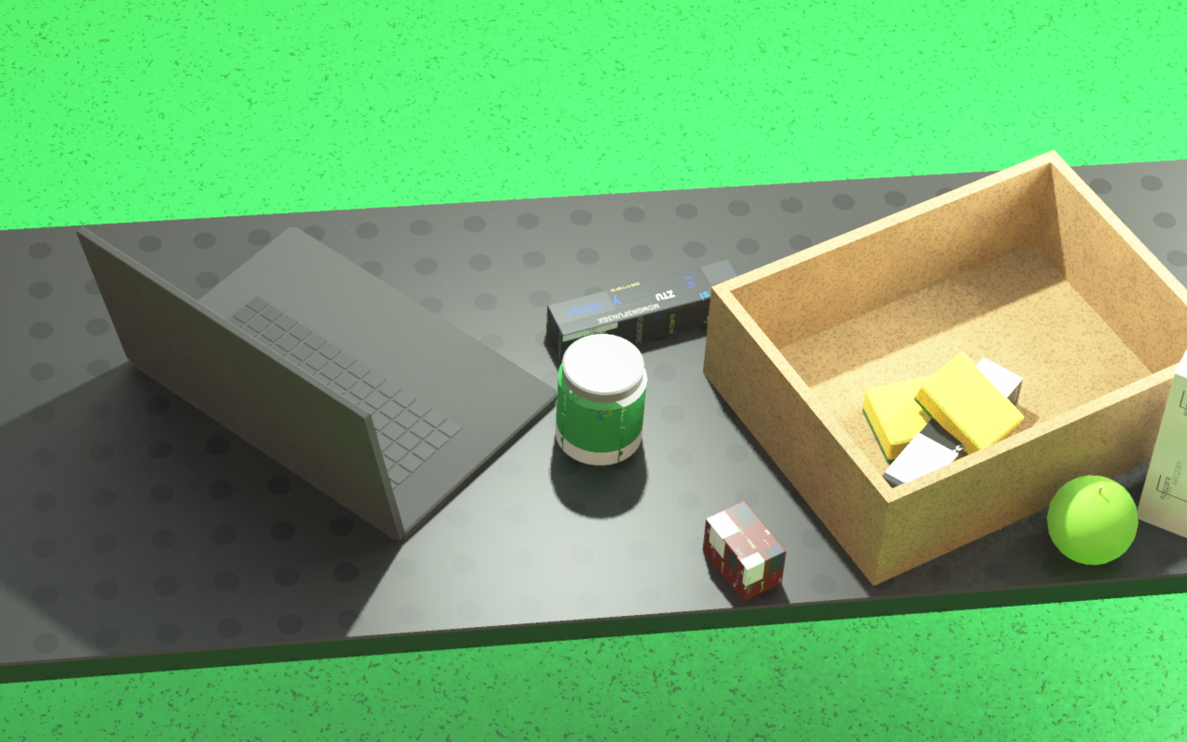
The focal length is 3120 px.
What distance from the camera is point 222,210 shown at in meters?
4.012

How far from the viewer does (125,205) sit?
157.85 inches

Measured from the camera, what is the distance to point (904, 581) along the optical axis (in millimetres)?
2880

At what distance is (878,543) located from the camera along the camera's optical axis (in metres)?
2.833

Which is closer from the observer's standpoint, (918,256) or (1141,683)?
(918,256)

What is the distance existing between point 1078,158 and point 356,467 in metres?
1.634

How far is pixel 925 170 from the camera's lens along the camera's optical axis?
13.511ft

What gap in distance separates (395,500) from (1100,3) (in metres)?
1.879

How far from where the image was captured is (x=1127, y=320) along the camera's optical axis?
307.0 centimetres

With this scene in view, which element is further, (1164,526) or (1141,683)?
(1141,683)

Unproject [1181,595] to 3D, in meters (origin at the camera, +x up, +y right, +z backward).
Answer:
(-0.263, 0.689, -3.658)

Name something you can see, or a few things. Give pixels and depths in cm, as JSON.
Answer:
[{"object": "laptop", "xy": [348, 345], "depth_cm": 302.9}]

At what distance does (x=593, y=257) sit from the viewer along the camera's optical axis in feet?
10.303

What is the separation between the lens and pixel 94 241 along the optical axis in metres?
2.823

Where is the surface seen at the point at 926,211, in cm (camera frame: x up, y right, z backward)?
(15.5, 32.4, -303.5)

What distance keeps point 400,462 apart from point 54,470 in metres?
0.323

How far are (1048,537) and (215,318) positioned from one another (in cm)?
80.2

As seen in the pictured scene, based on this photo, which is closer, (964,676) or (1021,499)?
(1021,499)
